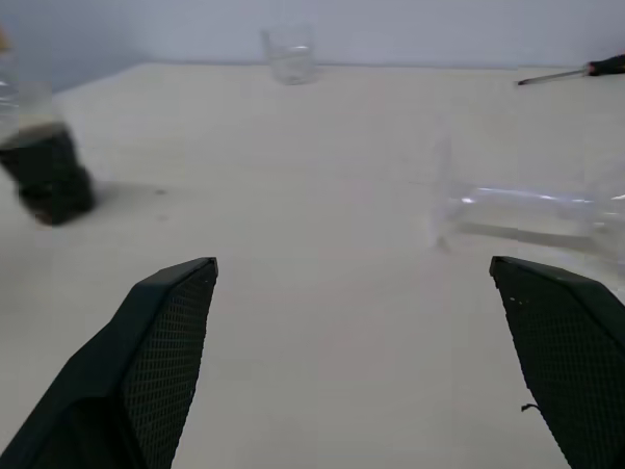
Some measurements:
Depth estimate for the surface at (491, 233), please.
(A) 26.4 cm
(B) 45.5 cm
A
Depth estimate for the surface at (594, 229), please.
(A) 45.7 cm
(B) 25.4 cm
B
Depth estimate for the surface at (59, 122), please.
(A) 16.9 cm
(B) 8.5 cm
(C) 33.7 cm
C
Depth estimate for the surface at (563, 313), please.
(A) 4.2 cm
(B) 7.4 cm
B
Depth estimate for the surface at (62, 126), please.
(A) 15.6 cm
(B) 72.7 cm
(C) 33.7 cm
C
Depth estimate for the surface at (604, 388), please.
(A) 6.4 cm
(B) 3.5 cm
A
